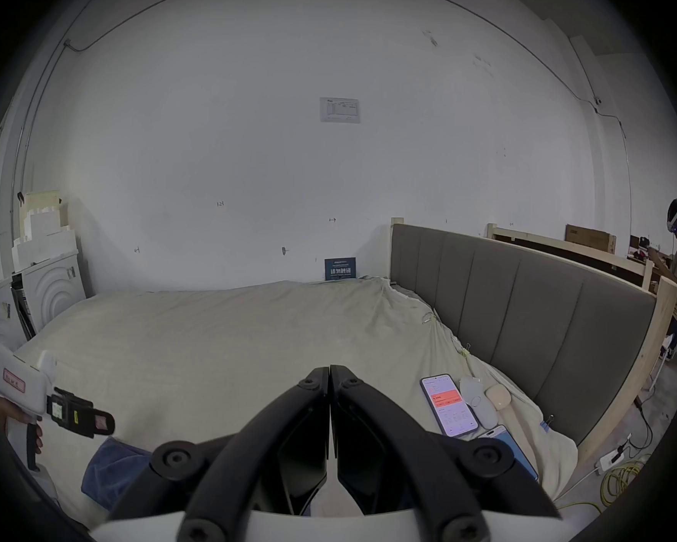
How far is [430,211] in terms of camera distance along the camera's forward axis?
124.3cm

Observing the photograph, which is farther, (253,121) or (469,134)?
(469,134)

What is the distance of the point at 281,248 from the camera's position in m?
1.16

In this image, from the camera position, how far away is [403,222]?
3.723ft

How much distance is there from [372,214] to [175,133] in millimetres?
1270

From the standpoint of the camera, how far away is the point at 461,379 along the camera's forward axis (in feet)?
1.24

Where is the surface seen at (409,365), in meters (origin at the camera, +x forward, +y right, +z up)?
(0.490, 0.177, -0.232)

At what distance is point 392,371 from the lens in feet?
1.56

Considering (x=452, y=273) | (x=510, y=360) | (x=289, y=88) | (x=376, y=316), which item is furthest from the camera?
(x=289, y=88)

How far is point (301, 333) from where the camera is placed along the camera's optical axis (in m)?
0.66

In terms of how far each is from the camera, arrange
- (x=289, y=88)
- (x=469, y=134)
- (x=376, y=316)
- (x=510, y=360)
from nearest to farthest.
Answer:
(x=510, y=360), (x=376, y=316), (x=289, y=88), (x=469, y=134)

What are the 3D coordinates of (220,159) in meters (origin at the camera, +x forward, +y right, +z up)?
(0.967, -0.631, 0.607)

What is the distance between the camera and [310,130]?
1012 millimetres

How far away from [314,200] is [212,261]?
2.184 ft

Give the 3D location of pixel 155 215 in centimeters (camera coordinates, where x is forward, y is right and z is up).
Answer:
(96.2, -107.9, 33.0)

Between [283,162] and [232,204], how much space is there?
353 millimetres

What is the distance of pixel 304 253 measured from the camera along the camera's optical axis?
1185 millimetres

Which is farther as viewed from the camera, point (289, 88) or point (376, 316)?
point (289, 88)

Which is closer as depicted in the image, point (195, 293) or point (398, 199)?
point (195, 293)

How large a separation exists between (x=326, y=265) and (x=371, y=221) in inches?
13.99

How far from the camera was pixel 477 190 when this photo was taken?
1.25 m

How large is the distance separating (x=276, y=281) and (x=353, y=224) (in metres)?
0.53

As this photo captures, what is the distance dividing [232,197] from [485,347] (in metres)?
1.26
